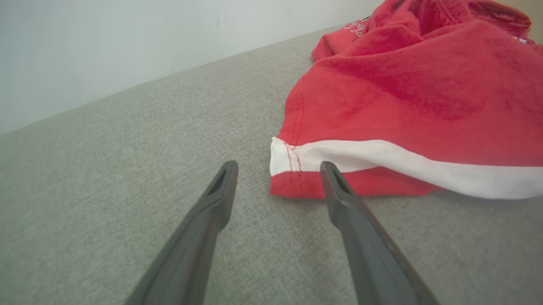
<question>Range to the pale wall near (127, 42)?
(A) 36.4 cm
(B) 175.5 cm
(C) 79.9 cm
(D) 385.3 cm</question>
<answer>(A) 36.4 cm</answer>
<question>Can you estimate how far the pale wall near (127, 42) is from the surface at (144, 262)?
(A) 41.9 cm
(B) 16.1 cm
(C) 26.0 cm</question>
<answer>(A) 41.9 cm</answer>
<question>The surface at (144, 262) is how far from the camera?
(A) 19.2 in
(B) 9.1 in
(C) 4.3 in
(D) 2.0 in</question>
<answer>(C) 4.3 in</answer>
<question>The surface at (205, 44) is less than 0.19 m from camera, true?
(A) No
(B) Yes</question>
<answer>(A) No</answer>
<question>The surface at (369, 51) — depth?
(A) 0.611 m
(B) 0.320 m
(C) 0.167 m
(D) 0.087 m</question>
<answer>(C) 0.167 m</answer>
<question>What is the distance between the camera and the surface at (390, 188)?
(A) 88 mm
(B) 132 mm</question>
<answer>(B) 132 mm</answer>
